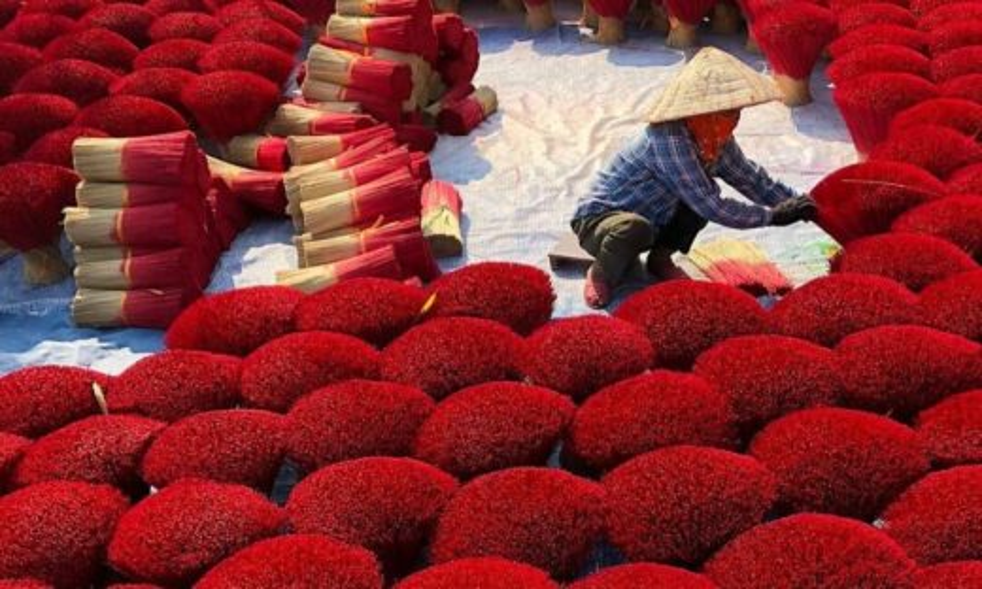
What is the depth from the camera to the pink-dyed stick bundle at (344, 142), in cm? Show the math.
Edges: (287, 146), (393, 132)
True size across the line of sight: about 26.6 cm
Apparent size = sqrt((393 - 287)^2 + (146 - 132)^2) = 107 px
Focal length: about 1110 px
Depth = focal length * true size / apparent size = 1110 * 26.6 / 107 = 275.9 cm
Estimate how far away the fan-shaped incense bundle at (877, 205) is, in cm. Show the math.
Edges: (815, 222), (943, 183)
True size across the line of sight: about 24.8 cm
Apparent size = sqrt((943 - 815)^2 + (222 - 183)^2) = 134 px
Depth = focal length * true size / apparent size = 1110 * 24.8 / 134 = 205.4 cm
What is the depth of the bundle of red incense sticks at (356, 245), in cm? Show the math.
Edges: (297, 249), (437, 264)
True size across the line of sight: about 30.7 cm
Apparent size = sqrt((437 - 297)^2 + (264 - 249)^2) = 141 px
Depth = focal length * true size / apparent size = 1110 * 30.7 / 141 = 241.7 cm
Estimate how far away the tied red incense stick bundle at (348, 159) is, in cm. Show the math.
Edges: (289, 175), (395, 139)
True size across the line of sight: about 26.6 cm
Apparent size = sqrt((395 - 289)^2 + (175 - 139)^2) = 112 px
Depth = focal length * true size / apparent size = 1110 * 26.6 / 112 = 263.6 cm
